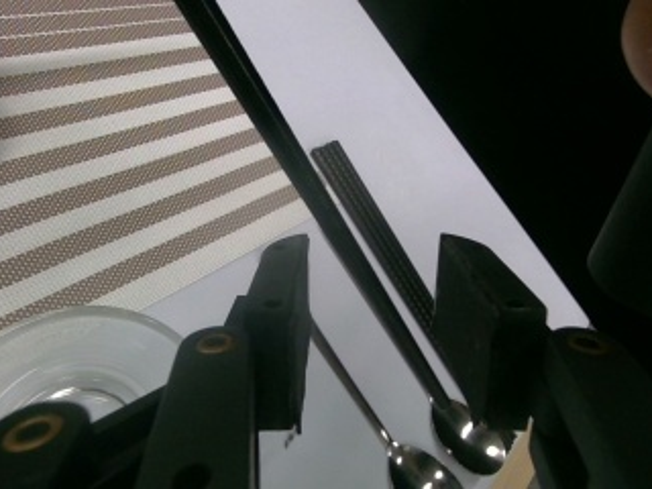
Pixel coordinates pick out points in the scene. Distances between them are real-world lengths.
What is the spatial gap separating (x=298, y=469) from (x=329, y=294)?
0.098m

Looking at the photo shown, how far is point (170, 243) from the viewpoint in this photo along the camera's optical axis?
0.769ft

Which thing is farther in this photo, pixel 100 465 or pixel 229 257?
pixel 229 257

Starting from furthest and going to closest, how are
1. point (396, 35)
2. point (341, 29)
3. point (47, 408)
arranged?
point (396, 35) → point (341, 29) → point (47, 408)

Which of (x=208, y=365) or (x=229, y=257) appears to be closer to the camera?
(x=208, y=365)

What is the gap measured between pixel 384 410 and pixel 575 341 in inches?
8.05

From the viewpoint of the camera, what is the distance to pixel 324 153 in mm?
310

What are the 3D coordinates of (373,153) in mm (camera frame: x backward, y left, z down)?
(-342, -37, -70)

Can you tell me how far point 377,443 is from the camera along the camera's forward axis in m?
0.249

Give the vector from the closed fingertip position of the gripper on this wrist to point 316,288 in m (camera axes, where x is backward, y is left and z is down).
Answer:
(-0.156, 0.016, 0.019)

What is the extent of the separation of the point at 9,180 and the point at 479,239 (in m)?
0.321

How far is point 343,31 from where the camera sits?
1.268 ft

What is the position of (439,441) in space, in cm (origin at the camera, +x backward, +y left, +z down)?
(-26.9, -6.9, 12.0)

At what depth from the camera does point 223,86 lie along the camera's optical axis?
29.4 centimetres

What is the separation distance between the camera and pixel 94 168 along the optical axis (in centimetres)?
23.0

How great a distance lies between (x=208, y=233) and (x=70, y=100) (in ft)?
0.333

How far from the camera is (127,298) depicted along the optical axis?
0.213m

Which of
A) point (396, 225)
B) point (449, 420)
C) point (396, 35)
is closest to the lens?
point (449, 420)

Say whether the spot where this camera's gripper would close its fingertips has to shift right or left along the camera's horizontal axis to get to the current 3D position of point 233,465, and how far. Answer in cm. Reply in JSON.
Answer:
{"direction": "left", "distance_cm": 2.1}

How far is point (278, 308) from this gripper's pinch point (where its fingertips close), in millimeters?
40

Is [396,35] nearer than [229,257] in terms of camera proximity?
No

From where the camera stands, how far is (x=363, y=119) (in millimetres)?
354

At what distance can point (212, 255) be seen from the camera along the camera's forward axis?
244mm

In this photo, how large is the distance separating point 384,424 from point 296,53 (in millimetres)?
273

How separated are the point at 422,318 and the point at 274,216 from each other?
0.397 feet

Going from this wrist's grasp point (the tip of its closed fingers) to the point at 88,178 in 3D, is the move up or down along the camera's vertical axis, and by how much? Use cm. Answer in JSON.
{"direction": "up", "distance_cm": 4.2}

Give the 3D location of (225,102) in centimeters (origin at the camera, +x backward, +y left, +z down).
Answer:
(-28.9, 6.6, -9.3)
